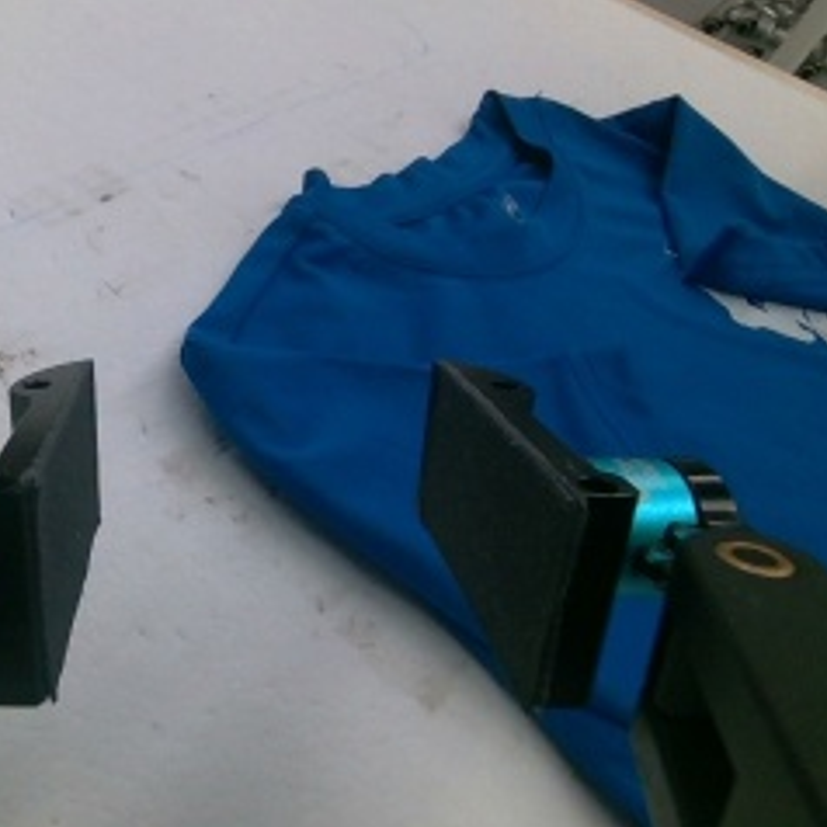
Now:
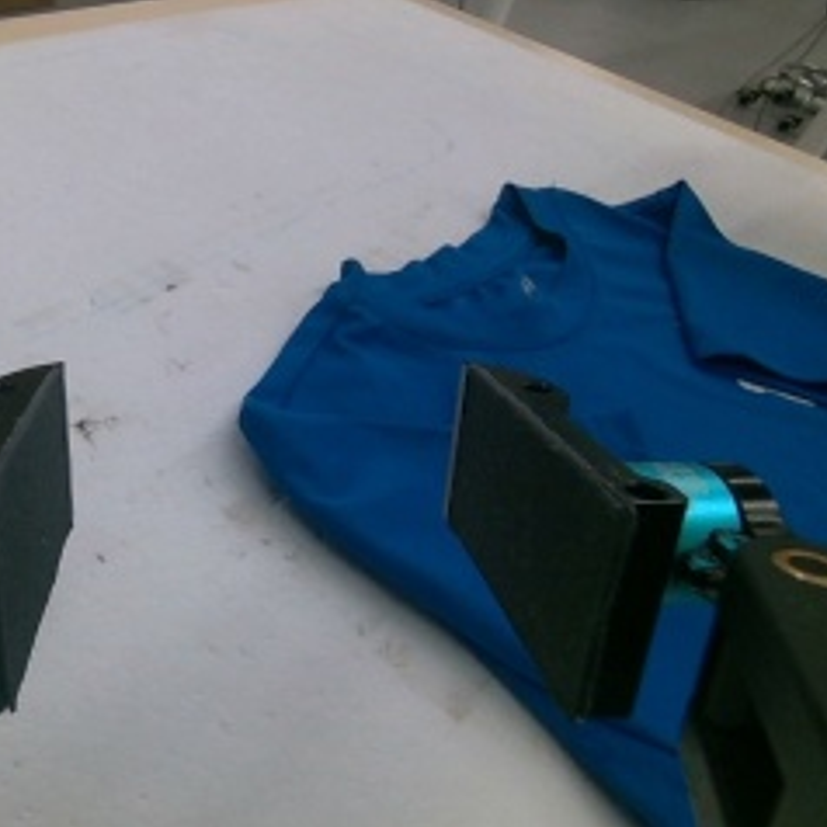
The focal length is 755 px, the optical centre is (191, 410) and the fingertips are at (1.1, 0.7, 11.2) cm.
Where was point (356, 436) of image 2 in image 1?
[317, 374]
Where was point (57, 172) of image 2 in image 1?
out of view
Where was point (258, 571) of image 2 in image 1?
[201, 536]
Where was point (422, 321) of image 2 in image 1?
[393, 242]
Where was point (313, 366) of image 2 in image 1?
[269, 292]
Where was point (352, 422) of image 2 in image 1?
[313, 358]
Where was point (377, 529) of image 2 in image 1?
[339, 487]
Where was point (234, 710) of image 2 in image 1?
[169, 707]
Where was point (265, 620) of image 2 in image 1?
[209, 595]
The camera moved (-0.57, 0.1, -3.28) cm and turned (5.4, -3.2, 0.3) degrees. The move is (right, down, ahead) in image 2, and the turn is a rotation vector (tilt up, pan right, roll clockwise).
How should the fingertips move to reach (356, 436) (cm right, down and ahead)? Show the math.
Match in image 1: (317, 374)
Lens distortion: small
With the camera's turn undone = (317, 374) rotated by (-5.4, 3.2, -0.3) degrees = (361, 444)
Shift in y = 444 - 436 = 8 px, too small to triangulate
Estimated depth ≈ 21.9 cm
Right of the camera = (x - centre x) × depth / focal length = (356 - 191) × 21.9 / 755 = 4.8 cm
Down from the camera = (y - centre y) × depth / focal length = (436 - 410) × 21.9 / 755 = 0.8 cm
From the fingertips = (right, down, depth) - fingertips = (4.8, 0.8, 21.9) - (1.1, 0.7, 11.2) = (3.7, 0.1, 10.7) cm
Would closing now pinch that exact spot? no
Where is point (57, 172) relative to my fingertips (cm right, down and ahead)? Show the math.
Match in image 1: out of view, so can't triangulate
Estimated depth ≈ 32.0 cm
Right of the camera = (x - centre x) × depth / focal length = (57 - 191) × 32.0 / 755 = -5.7 cm
Down from the camera = (y - centre y) × depth / focal length = (172 - 410) × 32.0 / 755 = -10.1 cm
From the fingertips = (right, down, depth) - fingertips = (-5.7, -10.1, 32.0) - (1.1, 0.7, 11.2) = (-6.8, -10.8, 20.8) cm
Would closing now pinch that exact spot? no
